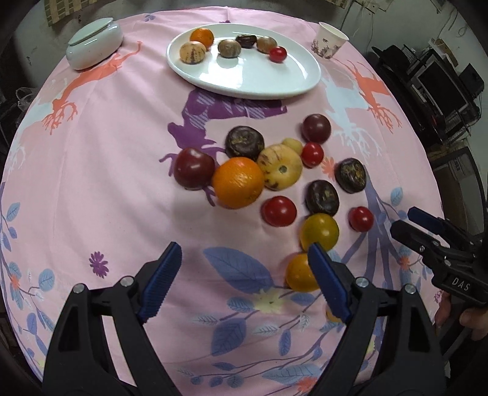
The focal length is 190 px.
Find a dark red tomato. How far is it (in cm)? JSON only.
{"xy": [278, 210], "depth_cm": 17.2}
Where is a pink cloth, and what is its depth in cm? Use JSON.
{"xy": [102, 206], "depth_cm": 16.0}
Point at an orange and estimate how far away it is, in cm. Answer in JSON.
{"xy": [238, 182], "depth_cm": 15.6}
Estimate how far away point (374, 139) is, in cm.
25.9
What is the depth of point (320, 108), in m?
0.258
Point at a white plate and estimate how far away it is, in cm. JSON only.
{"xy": [249, 76], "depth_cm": 24.9}
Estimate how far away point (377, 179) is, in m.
0.237
